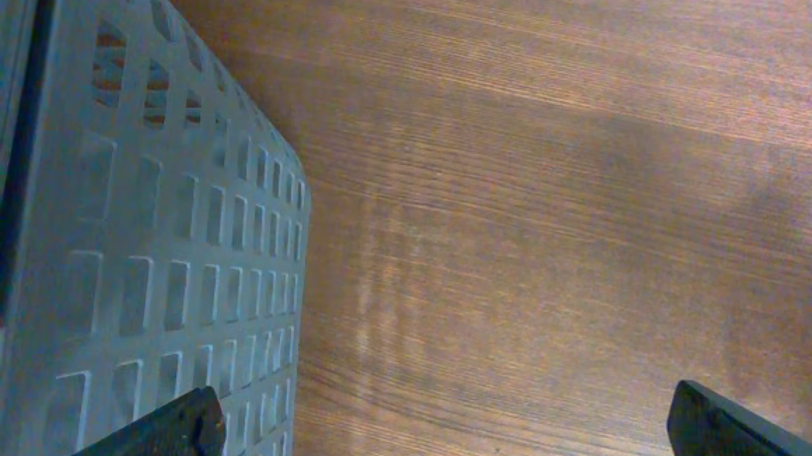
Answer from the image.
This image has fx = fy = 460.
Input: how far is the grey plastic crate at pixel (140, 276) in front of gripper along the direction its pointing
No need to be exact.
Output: 7 cm
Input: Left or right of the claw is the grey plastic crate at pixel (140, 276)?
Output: left
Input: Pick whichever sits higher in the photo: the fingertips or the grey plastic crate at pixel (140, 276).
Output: the grey plastic crate at pixel (140, 276)
